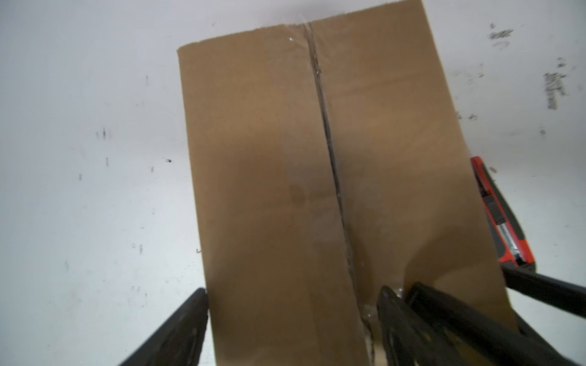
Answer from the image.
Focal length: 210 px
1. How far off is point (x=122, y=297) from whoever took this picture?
0.256 m
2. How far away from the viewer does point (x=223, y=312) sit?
0.093 m
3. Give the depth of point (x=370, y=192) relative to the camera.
0.095 m
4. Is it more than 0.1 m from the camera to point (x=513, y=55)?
yep
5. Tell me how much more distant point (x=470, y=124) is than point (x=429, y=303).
0.172 m
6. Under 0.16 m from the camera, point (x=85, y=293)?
nope
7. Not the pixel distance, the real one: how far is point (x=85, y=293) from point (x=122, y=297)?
0.049 m
